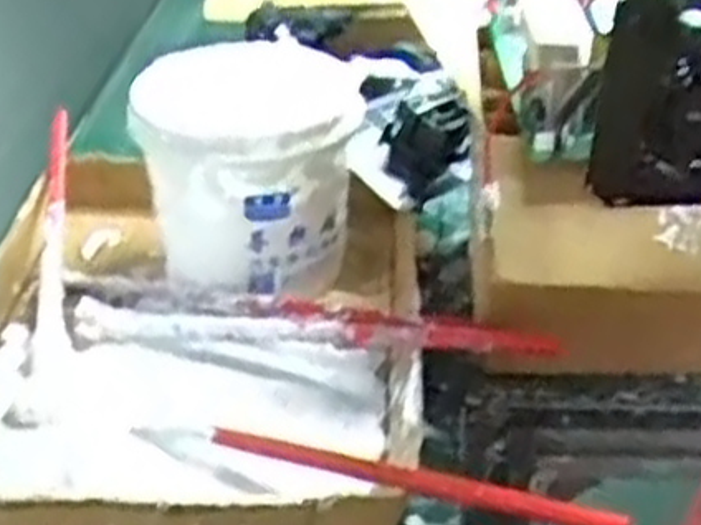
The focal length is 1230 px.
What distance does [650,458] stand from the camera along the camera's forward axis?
66.1cm

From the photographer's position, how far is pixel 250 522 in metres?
0.543

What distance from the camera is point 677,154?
20.26 inches

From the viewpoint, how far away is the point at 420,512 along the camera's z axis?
570 mm

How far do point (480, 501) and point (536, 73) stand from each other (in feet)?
0.706

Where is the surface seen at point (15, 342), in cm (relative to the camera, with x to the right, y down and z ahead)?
(-18.5, 4.4, 69.7)

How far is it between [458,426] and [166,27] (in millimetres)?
542

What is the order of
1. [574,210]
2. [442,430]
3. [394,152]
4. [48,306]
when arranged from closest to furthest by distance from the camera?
[574,210] < [442,430] < [48,306] < [394,152]

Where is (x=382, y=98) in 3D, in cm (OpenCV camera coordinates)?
(2.4, -12.1, 90.1)

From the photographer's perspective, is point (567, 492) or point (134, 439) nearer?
point (134, 439)

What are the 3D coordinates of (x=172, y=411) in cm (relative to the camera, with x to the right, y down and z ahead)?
(-9.1, 7.7, 64.5)

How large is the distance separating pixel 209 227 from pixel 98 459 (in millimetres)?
147

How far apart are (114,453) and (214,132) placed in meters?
0.176

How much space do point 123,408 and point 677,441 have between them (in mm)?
291

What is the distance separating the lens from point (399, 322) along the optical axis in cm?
64.0

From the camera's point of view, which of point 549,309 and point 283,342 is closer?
point 549,309

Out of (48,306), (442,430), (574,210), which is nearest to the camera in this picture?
(574,210)

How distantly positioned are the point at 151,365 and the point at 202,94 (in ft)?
0.499

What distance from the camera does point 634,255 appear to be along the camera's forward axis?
0.557 metres

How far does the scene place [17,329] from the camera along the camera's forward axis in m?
0.706

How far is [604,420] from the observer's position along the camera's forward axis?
64.5 cm

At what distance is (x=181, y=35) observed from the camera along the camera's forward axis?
40.28 inches
